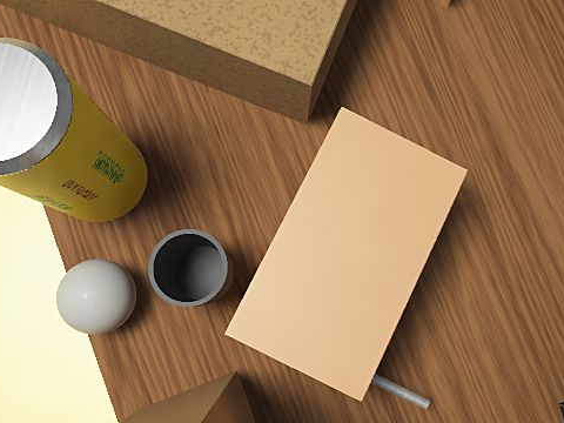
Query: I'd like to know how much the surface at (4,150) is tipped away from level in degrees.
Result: ~0 deg
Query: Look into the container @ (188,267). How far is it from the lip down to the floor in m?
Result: ~0.052 meters
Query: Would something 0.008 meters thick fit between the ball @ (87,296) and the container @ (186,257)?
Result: yes
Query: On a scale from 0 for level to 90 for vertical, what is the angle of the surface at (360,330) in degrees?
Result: ~0 deg
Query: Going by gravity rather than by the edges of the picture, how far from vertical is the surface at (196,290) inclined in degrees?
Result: ~90 deg
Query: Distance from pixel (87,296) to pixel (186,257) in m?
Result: ~0.060 meters
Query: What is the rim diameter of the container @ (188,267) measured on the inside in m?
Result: ~0.033 meters
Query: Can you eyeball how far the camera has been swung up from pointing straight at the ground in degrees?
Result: ~9 deg
